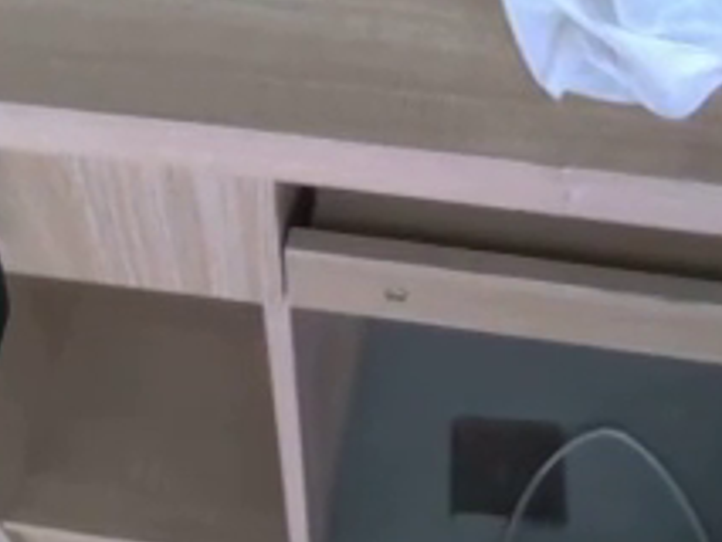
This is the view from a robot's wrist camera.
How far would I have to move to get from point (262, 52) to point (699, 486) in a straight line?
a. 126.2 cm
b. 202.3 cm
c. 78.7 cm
c
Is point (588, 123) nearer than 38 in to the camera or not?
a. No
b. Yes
b
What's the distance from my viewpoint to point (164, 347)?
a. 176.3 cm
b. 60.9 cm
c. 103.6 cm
c
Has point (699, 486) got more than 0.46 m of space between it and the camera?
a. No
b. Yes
b
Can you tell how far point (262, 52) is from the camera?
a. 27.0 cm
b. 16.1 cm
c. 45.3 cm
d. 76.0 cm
c
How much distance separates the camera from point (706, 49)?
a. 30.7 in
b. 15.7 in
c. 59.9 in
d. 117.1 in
b
